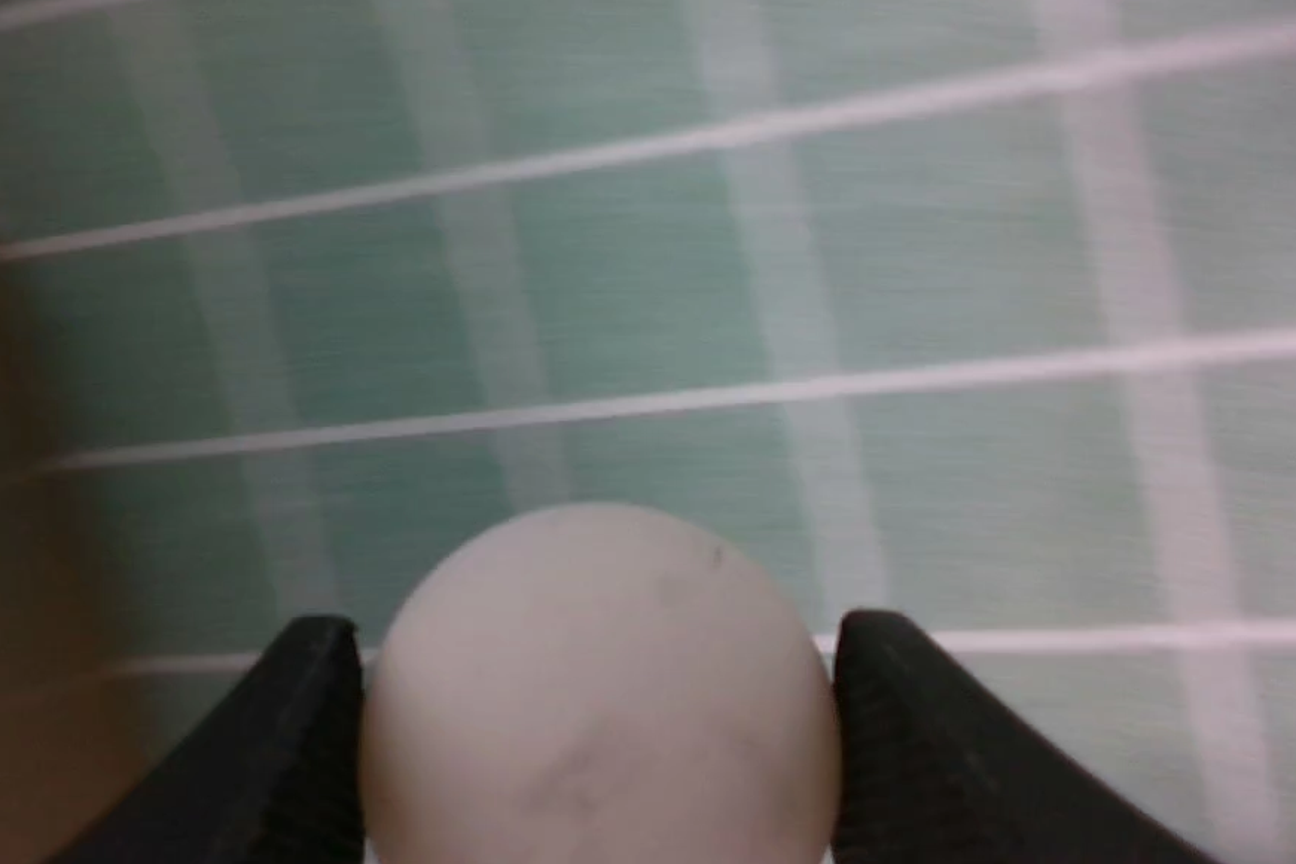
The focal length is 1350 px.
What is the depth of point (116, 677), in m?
0.253
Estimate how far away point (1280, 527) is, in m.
0.187
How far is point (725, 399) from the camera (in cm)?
21.0
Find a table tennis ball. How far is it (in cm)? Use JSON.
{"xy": [603, 724], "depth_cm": 9.4}
